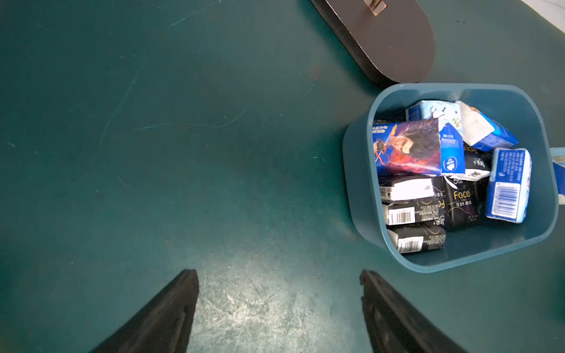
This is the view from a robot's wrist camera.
Question: Range to the blue storage box at pixel (483, 240)? Reply in plain English.
Answer: 209 mm.

Question: For the next grasp on the blue storage box at pixel (483, 240), shift left or shift right? Reply in plain English.
Answer: Looks like right.

Question: Check whether the blue-white tissue pack at pixel (511, 172) sits less than 600 mm away from the jaw tips. (yes/no)
Answer: Yes.

